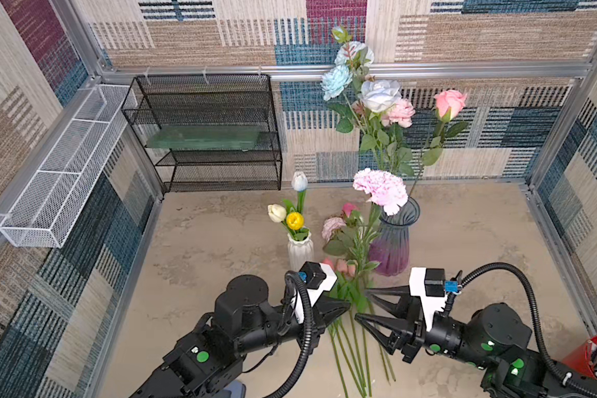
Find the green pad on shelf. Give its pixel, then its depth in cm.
(167, 137), 100.1 cm
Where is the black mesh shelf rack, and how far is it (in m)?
(196, 130), 1.088 m
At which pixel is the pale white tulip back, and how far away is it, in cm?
(299, 181), 81.4 cm
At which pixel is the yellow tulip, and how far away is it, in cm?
(295, 220), 73.7 cm
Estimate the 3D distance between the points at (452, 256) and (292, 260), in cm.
44.0
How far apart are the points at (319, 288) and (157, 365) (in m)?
0.236
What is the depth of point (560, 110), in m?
1.079
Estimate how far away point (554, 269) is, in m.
1.041
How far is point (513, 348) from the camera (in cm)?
50.9
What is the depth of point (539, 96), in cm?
105.2
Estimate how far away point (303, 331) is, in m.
0.594
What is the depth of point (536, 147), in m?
1.180
